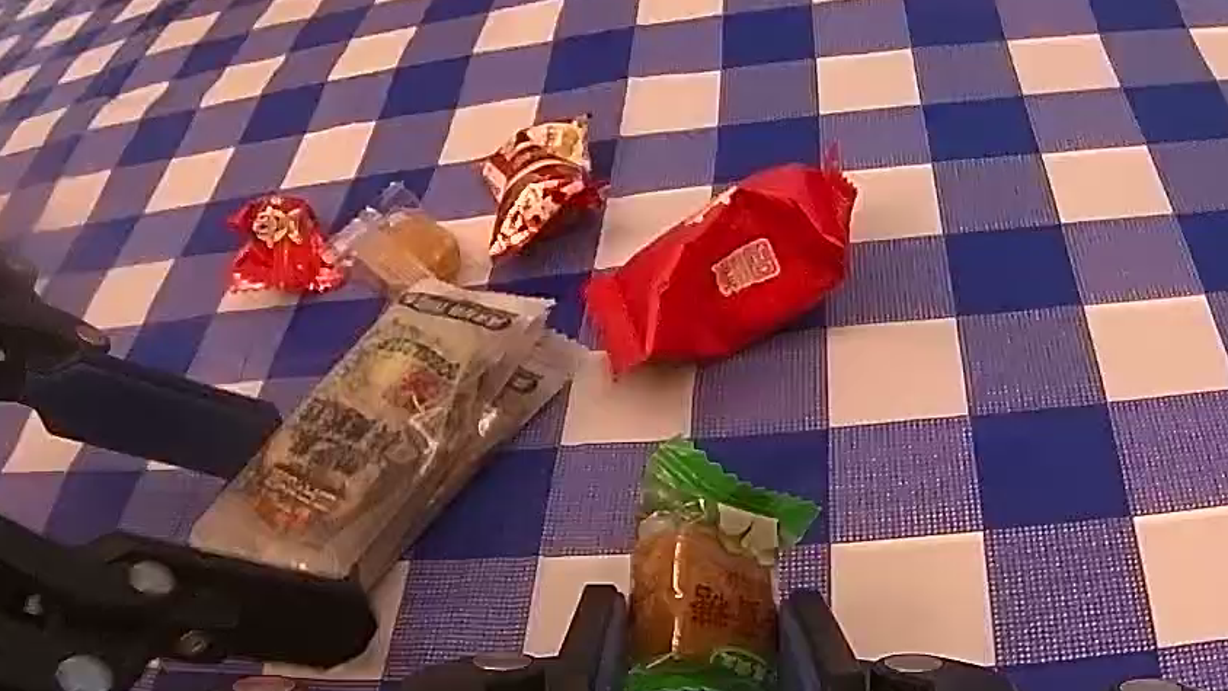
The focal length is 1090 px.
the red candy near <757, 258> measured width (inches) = 1.1
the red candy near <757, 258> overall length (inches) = 2.4
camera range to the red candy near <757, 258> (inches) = 8.9
